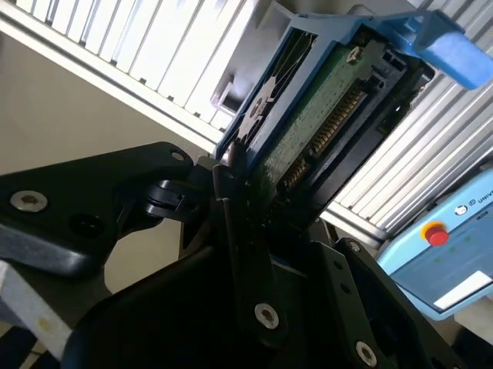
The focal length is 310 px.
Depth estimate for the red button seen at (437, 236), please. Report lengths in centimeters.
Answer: ~43.7 centimeters.
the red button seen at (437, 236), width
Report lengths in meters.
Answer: ~0.029 meters.
